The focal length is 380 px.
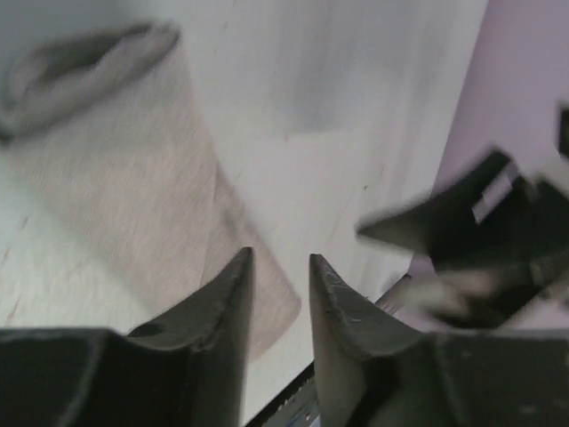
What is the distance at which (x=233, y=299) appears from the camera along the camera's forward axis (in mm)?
95

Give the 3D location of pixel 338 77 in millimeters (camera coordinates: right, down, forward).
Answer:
(48, -120, 338)

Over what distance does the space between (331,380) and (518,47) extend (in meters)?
0.817

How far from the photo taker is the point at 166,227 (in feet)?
0.753

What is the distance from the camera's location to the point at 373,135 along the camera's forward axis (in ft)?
1.462

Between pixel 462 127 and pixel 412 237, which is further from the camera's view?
pixel 462 127

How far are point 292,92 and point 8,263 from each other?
0.213 metres

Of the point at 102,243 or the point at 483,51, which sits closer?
the point at 102,243

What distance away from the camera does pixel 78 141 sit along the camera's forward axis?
0.565ft

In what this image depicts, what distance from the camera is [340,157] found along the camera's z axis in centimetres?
39.2

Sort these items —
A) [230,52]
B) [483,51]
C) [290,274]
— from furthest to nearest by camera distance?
[483,51], [290,274], [230,52]

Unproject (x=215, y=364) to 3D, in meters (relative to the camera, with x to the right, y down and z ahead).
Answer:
(-0.012, 0.026, 0.066)

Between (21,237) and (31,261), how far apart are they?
0.043 feet

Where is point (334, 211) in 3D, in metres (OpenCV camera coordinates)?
(0.056, -0.002, 0.426)

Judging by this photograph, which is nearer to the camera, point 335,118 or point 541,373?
point 541,373

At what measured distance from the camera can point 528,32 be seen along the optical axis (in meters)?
0.680

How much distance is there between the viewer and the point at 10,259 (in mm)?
165

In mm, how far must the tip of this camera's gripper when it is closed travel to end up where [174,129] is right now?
109

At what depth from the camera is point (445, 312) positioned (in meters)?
0.244

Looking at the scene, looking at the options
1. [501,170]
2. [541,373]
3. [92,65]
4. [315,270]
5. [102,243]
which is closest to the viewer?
[541,373]

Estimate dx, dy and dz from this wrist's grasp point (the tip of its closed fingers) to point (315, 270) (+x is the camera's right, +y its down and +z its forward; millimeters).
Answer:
(11, -1, -31)

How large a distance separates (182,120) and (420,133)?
46.6cm

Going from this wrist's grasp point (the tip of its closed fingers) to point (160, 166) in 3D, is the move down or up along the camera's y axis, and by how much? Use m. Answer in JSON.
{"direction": "up", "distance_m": 0.044}

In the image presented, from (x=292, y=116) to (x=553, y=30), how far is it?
631mm

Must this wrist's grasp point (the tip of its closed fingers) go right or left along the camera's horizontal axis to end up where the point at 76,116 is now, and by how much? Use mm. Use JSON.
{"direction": "left", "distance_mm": 90}

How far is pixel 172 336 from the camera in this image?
0.227 feet

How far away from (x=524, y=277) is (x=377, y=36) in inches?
10.28
